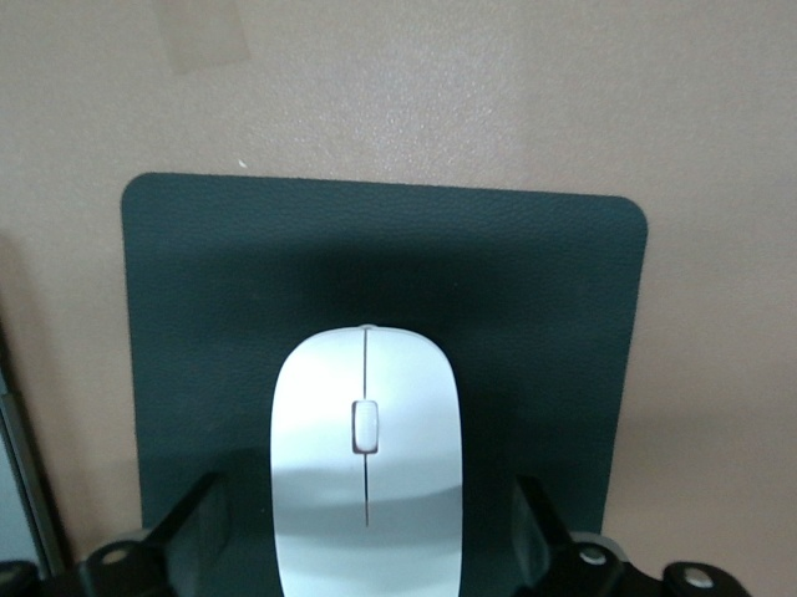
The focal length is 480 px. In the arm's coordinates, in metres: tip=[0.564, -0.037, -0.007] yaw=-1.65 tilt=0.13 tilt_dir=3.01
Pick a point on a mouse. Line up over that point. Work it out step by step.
Mouse: pixel (366, 432)
Where the gripper would land: (372, 486)
Gap right in the picture ≈ 0.001 m
Gap up in the picture ≈ 0.027 m
Picture right, in the arm's axes = (cos(yaw), sin(yaw)) = (cos(-1.65), sin(-1.65)) = (-0.079, -0.997)
Picture up, in the arm's axes = (-sin(yaw), cos(yaw)) = (0.997, -0.079)
Move = gap right × picture right + gap up × picture up = 0.001 × (-0.079, -0.997) + 0.027 × (0.997, -0.079) = (0.027, -0.003) m
Target = tip + move = (0.564, -0.037) + (0.027, -0.003) = (0.591, -0.040) m
Distance to move = √(0.027² + (-0.003)²) = 0.027 m
Lined up before moving (within 0.02 m)? 0.027 ≥ 0.02, so no
